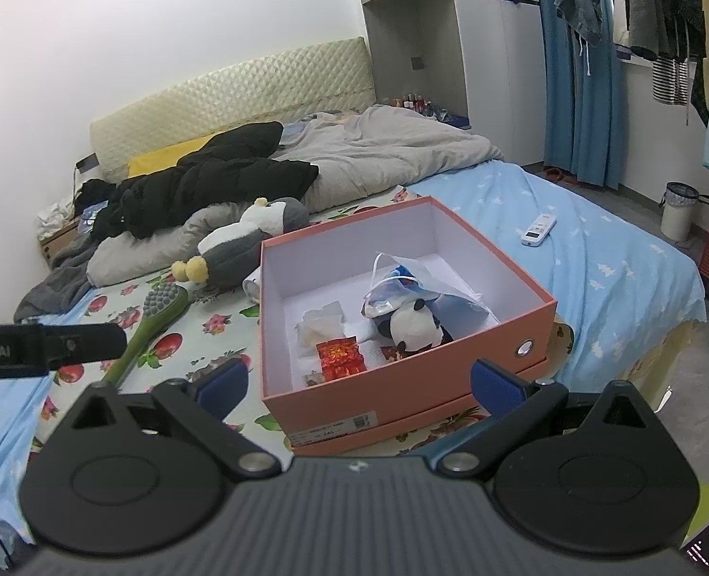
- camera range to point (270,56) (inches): 67.1
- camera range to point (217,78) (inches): 66.4
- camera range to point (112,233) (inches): 37.8
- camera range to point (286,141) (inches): 47.8
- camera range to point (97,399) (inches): 2.9
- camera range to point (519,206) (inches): 29.2
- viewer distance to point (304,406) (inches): 12.0
